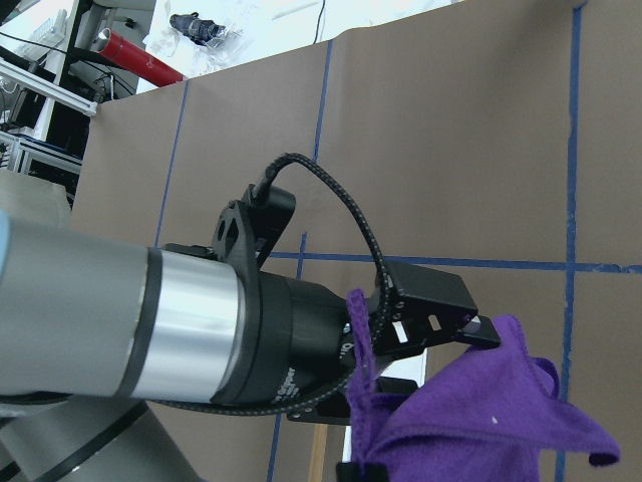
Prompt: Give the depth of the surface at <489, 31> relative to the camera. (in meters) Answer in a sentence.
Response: The surface at <489, 31> sits 0.675 meters from the camera.

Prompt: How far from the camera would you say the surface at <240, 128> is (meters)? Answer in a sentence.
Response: The z-distance from the camera to the surface at <240, 128> is 0.944 meters.

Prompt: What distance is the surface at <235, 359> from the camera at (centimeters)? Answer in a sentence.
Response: From the lens, the surface at <235, 359> is about 22.7 centimeters away.

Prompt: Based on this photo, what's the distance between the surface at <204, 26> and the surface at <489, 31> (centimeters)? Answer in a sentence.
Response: A straight line from the surface at <204, 26> to the surface at <489, 31> would be 80.0 centimeters long.

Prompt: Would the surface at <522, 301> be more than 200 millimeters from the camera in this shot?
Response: Yes.

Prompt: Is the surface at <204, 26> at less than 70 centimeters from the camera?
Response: No.

